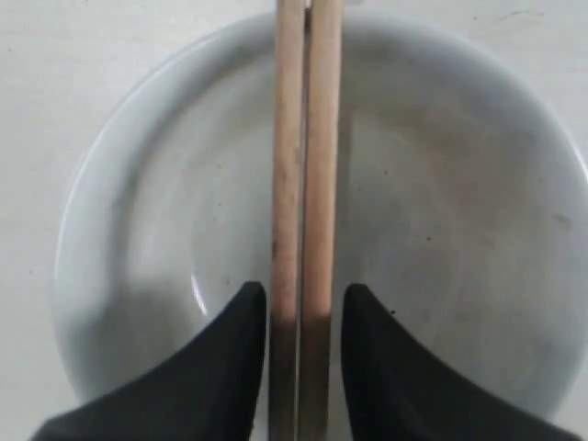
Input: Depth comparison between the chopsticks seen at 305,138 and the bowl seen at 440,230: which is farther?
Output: the bowl
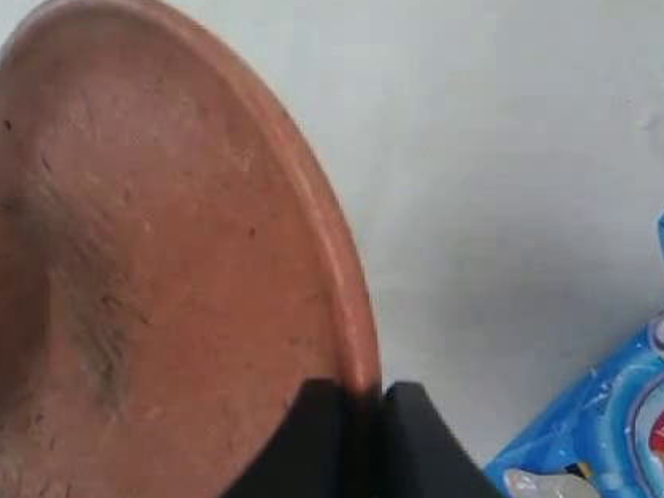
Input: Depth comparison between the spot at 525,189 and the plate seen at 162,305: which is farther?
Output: the spot at 525,189
